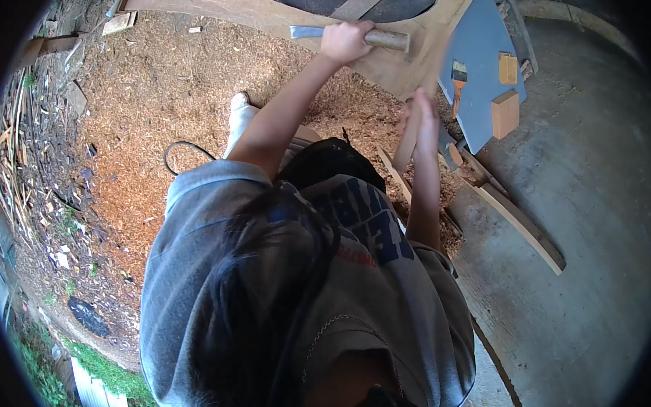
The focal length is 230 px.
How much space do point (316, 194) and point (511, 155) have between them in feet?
3.402

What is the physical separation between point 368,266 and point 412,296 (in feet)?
0.184

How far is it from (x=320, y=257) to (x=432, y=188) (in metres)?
0.265

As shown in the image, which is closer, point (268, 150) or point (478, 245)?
point (268, 150)

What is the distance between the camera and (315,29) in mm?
317

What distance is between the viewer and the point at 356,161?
1.107ft

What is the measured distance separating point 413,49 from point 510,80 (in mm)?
448

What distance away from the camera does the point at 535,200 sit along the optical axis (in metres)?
0.624

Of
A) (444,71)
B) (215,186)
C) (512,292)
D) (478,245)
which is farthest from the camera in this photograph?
(478,245)

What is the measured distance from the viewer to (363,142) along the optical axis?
41.53 inches

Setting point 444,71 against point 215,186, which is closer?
point 215,186

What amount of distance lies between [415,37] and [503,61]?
394 mm

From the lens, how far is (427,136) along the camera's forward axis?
0.322 meters

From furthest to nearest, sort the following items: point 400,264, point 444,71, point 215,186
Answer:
point 444,71 > point 400,264 > point 215,186

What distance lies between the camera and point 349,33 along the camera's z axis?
282 mm

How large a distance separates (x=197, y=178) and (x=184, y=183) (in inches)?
0.71

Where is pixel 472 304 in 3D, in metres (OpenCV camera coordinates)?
(0.587, 0.401, 0.690)

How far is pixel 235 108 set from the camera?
100.6cm

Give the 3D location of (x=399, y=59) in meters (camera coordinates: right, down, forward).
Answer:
(0.155, -0.308, 0.389)

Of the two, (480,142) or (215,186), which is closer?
(215,186)

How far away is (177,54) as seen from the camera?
0.783 metres

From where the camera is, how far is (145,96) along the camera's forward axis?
2.608 ft

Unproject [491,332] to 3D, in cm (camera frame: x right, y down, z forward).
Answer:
(62.1, 48.2, 56.6)
